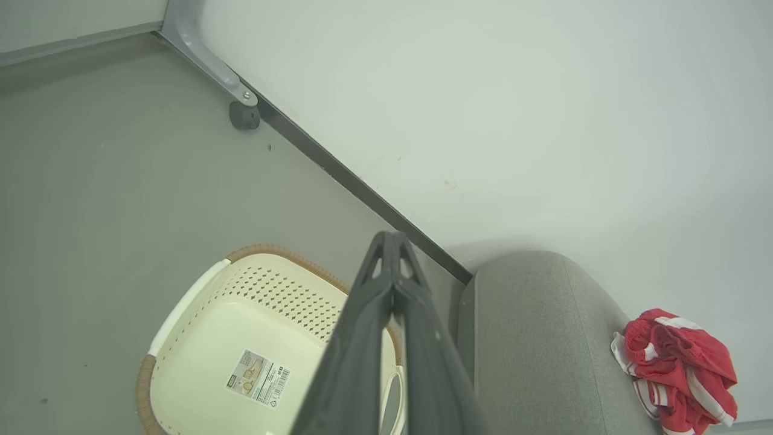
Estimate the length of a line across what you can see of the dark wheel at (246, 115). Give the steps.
Real size ≈ 6.1 cm
Opposite edges: (229, 115), (259, 115)
Apparent size = 259 - 229 = 30 px
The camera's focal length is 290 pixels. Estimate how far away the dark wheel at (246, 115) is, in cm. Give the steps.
Distance from the camera = focal length * real size / apparent size = 290 * 6.1 / 30 = 59.0 cm
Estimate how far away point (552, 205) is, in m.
0.68
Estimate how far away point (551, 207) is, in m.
0.68
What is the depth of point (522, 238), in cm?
75.9
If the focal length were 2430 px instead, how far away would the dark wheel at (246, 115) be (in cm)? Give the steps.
Distance from the camera = focal length * real size / apparent size = 2430 * 6.1 / 30 = 494.1 cm
